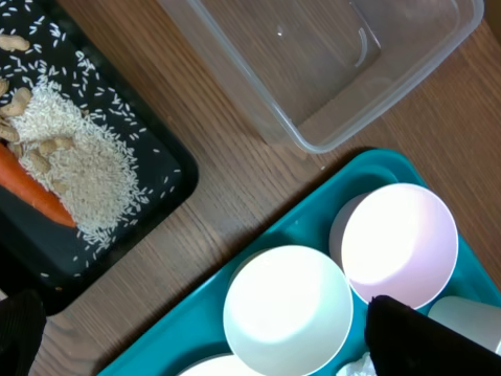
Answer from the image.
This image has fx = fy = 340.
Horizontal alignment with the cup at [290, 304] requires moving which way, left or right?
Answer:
right
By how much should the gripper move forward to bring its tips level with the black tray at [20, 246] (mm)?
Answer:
179
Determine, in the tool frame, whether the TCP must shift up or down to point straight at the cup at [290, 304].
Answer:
down
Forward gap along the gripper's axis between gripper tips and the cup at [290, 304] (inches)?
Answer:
7.0
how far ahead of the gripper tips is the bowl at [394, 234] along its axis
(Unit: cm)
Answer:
22.2
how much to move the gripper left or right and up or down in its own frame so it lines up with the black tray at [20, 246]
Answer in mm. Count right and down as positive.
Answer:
[-168, 109]
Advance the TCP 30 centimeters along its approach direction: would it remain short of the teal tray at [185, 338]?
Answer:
No
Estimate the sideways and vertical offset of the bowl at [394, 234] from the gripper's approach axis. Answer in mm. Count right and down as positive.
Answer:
[194, 124]
